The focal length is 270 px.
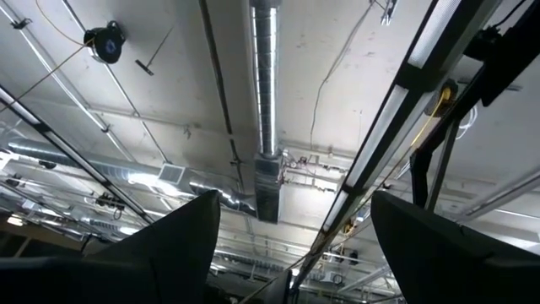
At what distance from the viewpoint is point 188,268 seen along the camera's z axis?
0.075 metres

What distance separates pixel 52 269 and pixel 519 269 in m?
0.075

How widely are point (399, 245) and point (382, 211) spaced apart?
13 mm

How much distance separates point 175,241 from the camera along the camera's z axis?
6.8cm

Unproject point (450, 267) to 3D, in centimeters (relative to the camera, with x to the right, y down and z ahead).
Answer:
(4.3, 2.7, 6.5)

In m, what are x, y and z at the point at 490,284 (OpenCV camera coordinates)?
(0.044, 0.026, 0.055)

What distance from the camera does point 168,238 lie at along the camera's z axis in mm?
67

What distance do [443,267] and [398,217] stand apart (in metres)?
0.021

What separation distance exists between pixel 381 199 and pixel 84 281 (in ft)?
0.290

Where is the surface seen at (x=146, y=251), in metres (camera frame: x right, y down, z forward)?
(-0.028, 0.021, 0.061)

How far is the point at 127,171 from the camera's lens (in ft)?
5.178

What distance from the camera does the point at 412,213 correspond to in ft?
0.270

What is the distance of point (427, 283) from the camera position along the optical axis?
2.90 inches

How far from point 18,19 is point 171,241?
1.211 m

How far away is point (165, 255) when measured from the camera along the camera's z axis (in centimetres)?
6.3

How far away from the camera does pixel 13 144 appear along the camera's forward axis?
158.5cm

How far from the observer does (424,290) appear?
74 mm
